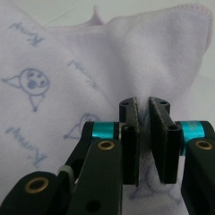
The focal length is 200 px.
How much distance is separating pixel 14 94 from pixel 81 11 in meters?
0.148

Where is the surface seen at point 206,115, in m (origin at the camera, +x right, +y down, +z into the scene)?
(0.084, 0.007, 0.159)

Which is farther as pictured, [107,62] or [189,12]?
[107,62]

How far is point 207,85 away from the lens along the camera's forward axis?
177mm

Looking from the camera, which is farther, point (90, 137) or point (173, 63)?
point (173, 63)

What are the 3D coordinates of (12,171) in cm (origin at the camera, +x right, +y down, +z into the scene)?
(-5.6, 3.8, 12.0)

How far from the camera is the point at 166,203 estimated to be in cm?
11.4

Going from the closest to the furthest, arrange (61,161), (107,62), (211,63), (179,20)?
1. (61,161)
2. (179,20)
3. (107,62)
4. (211,63)

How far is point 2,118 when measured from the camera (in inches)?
5.89

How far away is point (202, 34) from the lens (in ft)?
0.494

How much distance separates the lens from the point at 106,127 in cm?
8.6

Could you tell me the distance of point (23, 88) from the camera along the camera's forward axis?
0.555 ft

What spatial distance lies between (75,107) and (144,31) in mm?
86

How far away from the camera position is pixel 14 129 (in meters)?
0.144

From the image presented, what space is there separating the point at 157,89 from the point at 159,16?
67 mm

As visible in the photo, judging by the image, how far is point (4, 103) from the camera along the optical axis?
15.9 centimetres

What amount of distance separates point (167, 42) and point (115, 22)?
0.172ft

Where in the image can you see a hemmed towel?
(157, 57)
